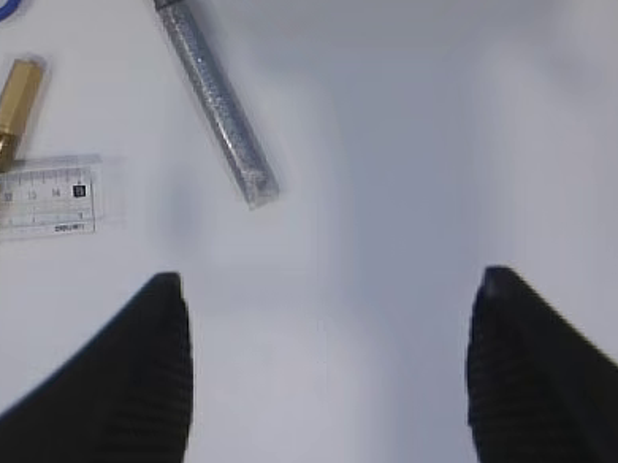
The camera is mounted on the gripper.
What side-to-side motion aligns the claw with the silver glue pen? Round it.
=> 0.04 metres to the left.
What side-to-side motion aligns the claw with the ruler? Round it.
=> 0.12 metres to the left.
Along the gripper's pointing direction, how far is the fingertip plane from the ruler? Round it.
=> ~0.20 metres.
how far ahead of the gripper tips is the silver glue pen along its axis
Round it.
=> ~0.22 metres.
